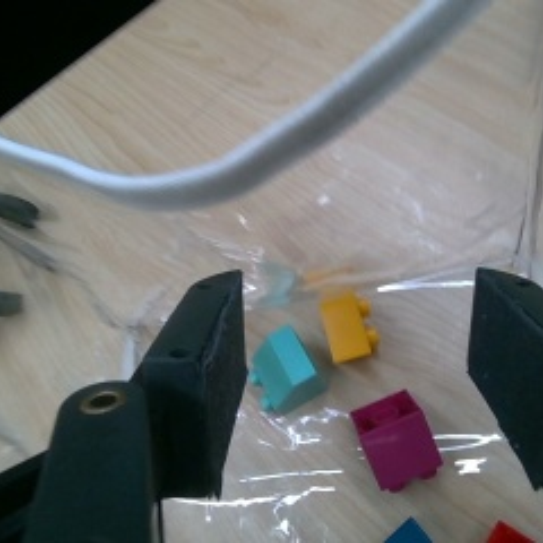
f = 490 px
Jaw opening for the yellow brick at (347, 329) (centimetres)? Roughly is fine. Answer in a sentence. The breadth of the yellow brick at (347, 329) is about 2 centimeters.
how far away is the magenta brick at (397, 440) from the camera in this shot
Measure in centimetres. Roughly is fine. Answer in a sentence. The scene depth at the magenta brick at (397, 440) is 22 centimeters.
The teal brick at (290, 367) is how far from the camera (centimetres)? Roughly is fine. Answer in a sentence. The teal brick at (290, 367) has a depth from the camera of 24 centimeters.
